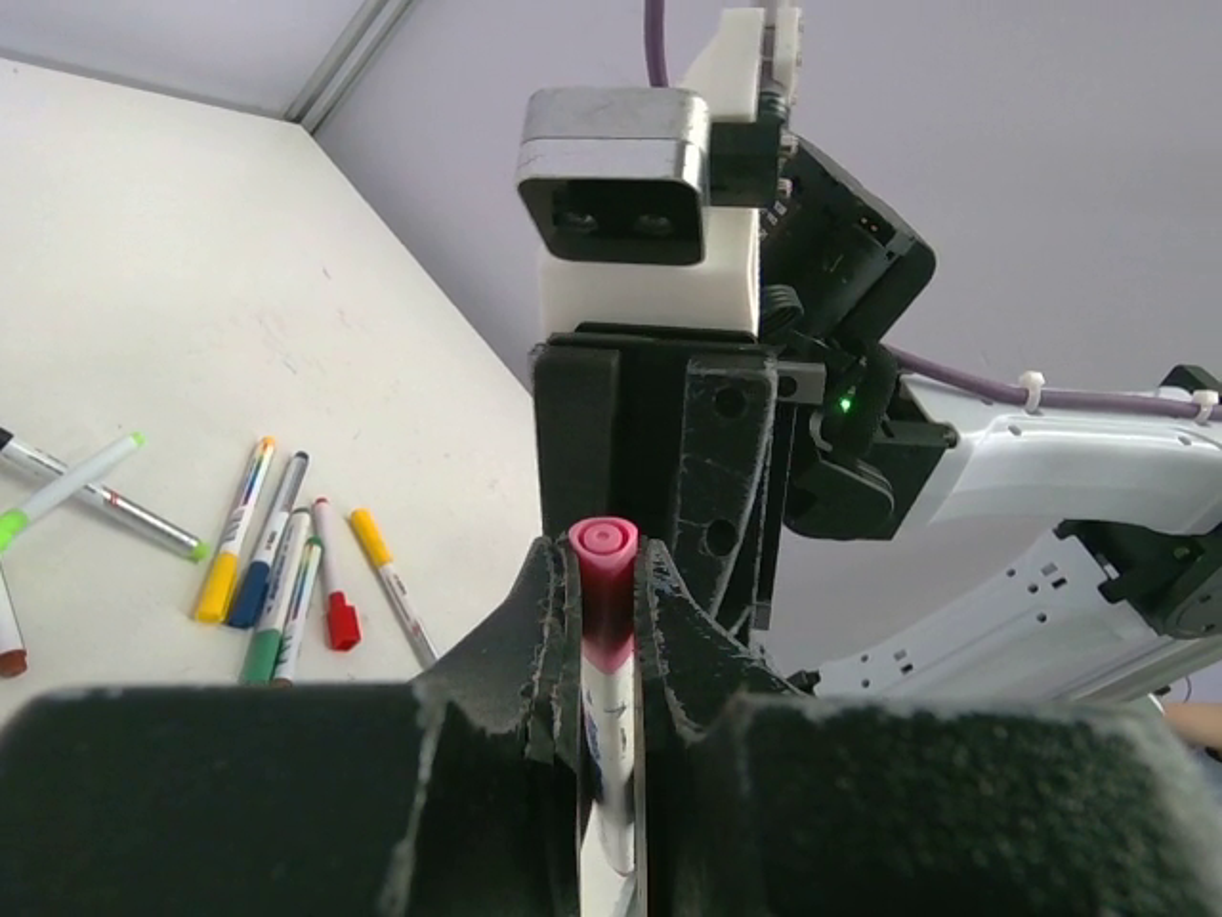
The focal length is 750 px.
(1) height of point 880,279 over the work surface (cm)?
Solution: 33.9 centimetres
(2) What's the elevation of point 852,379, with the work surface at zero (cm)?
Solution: 30.9 centimetres
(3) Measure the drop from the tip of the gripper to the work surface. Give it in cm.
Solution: 26.7 centimetres
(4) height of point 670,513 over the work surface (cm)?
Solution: 26.5 centimetres
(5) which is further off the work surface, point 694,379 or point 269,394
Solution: point 694,379
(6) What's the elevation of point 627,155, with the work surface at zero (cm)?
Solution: 31.5 centimetres
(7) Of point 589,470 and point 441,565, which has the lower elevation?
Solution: point 441,565
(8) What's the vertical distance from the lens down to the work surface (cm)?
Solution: 33.7 centimetres
